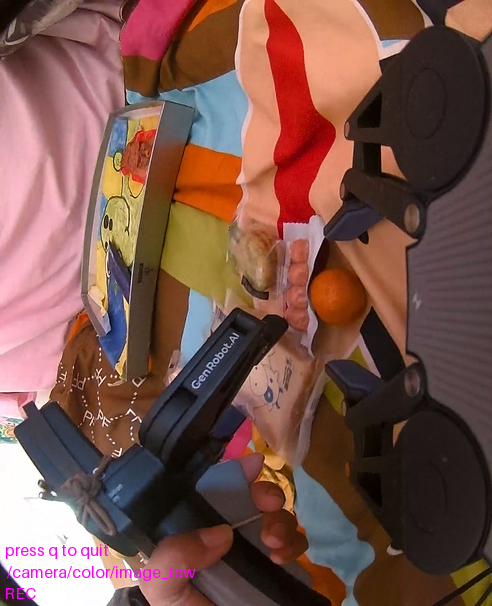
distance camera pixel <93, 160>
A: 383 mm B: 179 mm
A

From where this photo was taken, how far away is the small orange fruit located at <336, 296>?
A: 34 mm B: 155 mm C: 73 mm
B

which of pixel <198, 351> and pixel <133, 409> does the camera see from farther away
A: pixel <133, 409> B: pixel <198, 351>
A

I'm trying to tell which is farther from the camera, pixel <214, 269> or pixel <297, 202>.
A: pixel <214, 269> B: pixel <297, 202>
A

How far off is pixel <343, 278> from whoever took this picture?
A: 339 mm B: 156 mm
B

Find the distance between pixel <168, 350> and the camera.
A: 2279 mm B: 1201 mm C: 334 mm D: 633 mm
C

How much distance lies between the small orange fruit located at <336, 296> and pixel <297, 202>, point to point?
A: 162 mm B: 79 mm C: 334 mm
B

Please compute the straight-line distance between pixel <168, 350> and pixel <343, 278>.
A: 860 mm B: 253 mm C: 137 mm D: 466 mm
B

